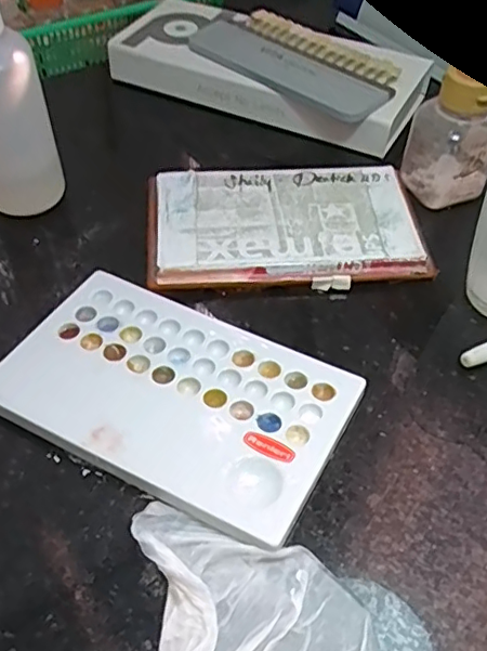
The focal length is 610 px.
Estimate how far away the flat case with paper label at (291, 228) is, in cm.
34.6
